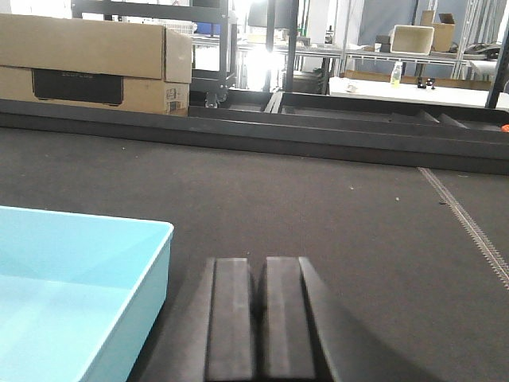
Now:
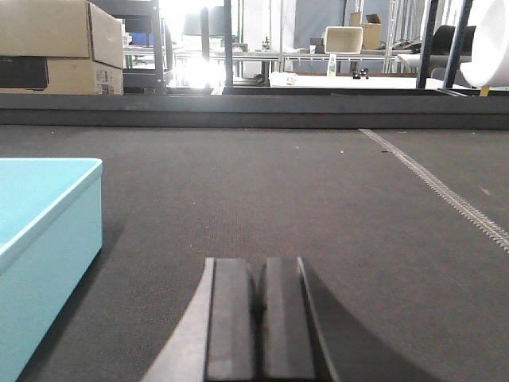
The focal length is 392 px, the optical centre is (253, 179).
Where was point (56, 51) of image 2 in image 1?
[133, 71]
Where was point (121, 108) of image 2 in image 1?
[186, 129]
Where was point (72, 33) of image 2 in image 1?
[148, 56]
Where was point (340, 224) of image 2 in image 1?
[388, 298]
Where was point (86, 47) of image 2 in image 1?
[159, 69]
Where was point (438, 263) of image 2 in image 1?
[481, 362]
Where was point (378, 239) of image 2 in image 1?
[424, 323]
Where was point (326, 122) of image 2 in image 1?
[384, 159]
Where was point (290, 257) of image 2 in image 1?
hidden
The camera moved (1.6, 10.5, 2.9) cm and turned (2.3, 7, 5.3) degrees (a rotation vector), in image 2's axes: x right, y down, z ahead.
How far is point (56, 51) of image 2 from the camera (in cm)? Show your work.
Match in image 1: (133, 71)
Lens distortion: small
Without the rotation = (133, 71) rotated by (-2.3, -7, -5.3) degrees = (71, 97)
Shift in y = 97 - 51 = 46 px
Pixels from centre = 97 - 179 = -82 px
Depth = (focal length * move down - pixels from centre * move ahead) / shift = (392 * 10.5 - (-82) * 2.9) / 46 = (4116 - (-237.8)) / 46 = 4353.8 / 46 = 94.6 cm
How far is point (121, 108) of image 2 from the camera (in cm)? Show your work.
Match in image 1: (186, 129)
Lens distortion: small
Without the rotation = (186, 129) rotated by (-2.3, -7, -5.3) degrees = (132, 152)
Shift in y = 152 - 108 = 44 px
Pixels from centre = 152 - 179 = -27 px
Depth = (focal length * move down - pixels from centre * move ahead) / shift = (392 * 10.5 - (-27) * 2.9) / 44 = (4116 - (-78.3)) / 44 = 4194.3 / 44 = 95.3 cm
